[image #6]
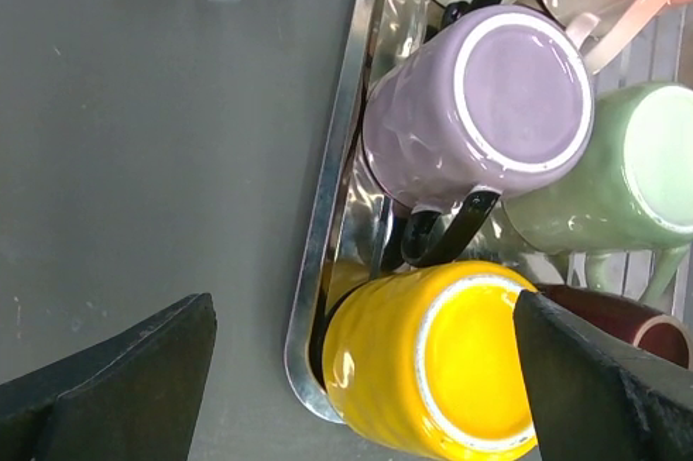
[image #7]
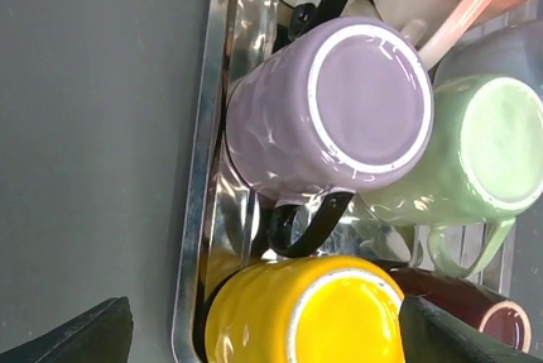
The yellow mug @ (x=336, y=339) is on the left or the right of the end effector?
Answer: right
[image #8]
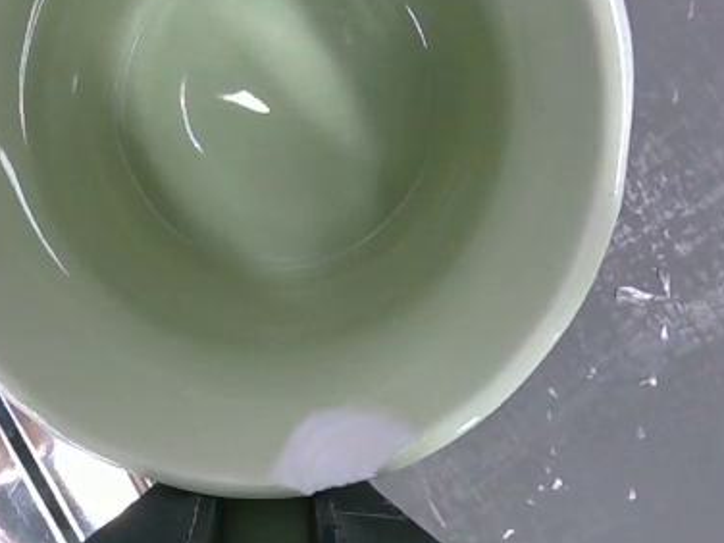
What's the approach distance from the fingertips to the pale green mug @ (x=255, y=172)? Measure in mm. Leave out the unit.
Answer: 48
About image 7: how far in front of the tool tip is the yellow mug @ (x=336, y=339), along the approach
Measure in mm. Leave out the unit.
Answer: 32
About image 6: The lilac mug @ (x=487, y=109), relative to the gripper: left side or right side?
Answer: right
